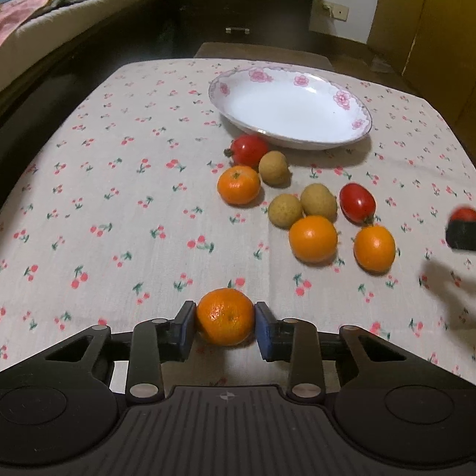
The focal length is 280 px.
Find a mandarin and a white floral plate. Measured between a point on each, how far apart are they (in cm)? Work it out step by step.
Mandarin: pixel (238, 184), depth ≈ 21.0 cm
White floral plate: pixel (298, 109), depth ≈ 30.2 cm
Difference in the image plane ≈ 14.4 cm
Depth difference = 30.2 − 21.0 = 9.2 cm
Distance = √(difference in the image plane² + depth difference²) = √(14.4² + 9.2²) = 17.1 cm
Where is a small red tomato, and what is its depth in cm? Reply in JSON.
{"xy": [357, 203], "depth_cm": 20.5}
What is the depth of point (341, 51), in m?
1.158
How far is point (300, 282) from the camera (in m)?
0.189
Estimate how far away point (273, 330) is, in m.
0.110
